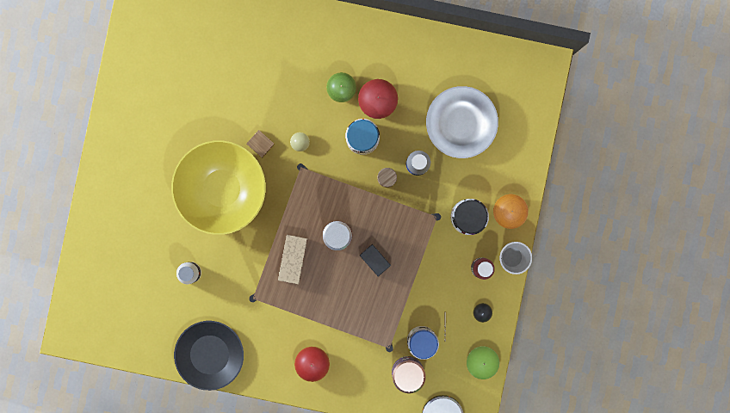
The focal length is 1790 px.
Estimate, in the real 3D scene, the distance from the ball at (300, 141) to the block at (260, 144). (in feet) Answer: ~0.3 feet.
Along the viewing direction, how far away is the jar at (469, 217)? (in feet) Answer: ~11.7 feet.
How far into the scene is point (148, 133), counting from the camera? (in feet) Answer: ~12.1 feet.
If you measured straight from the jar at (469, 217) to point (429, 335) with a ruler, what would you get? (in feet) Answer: ~0.8 feet.
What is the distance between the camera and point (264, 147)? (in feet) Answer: ~12.0 feet.
